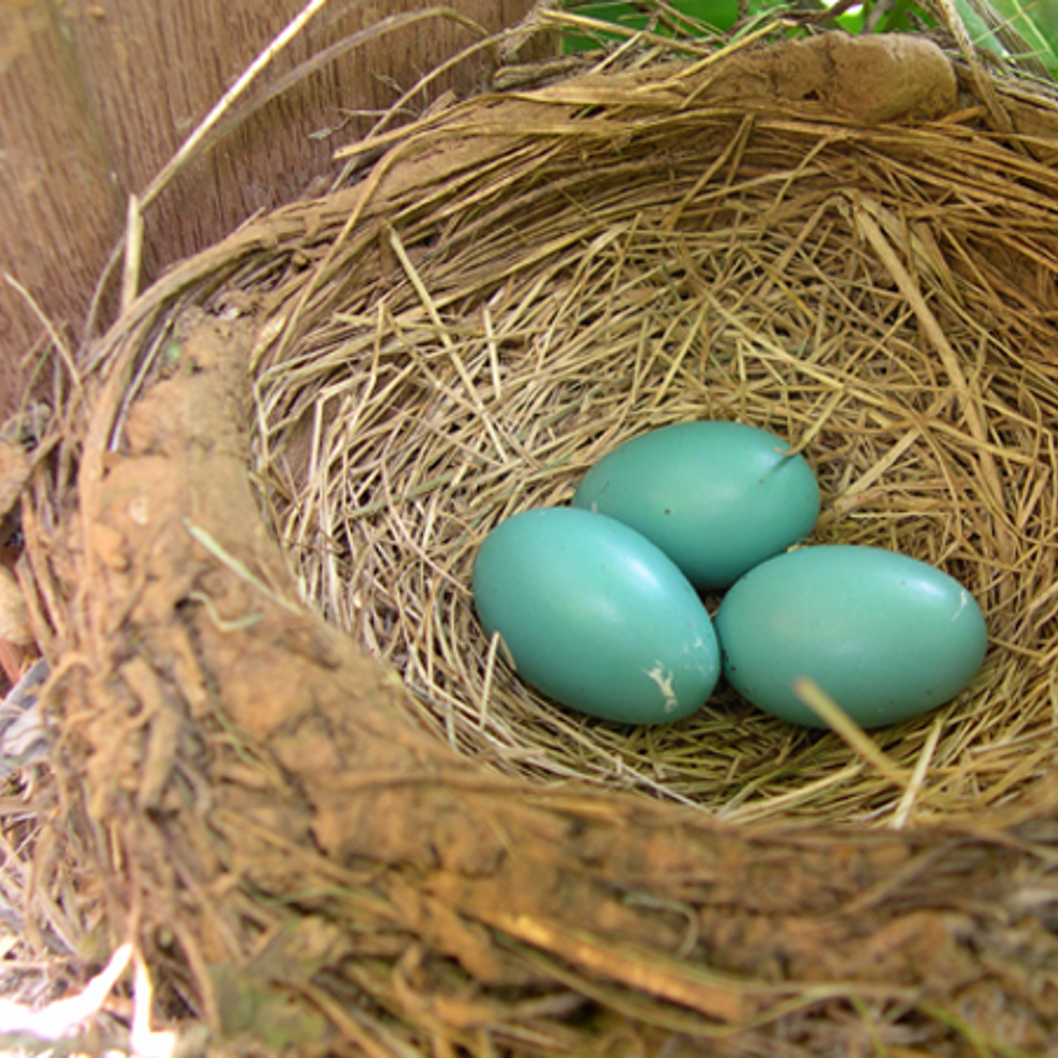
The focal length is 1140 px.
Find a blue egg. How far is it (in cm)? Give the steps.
Location: (849, 633)
Edges: (715, 628), (986, 640)
Size in the image = sqrt((986 - 715)^2 + (640 - 628)^2) = 271 px
True size ≈ 2.6 cm
Depth = focal length * true size / size in the image = 1140 * 2.6 / 271 = 10.9 cm
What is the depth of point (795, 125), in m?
0.122
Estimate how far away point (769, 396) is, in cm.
13.7
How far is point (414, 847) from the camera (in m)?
0.076
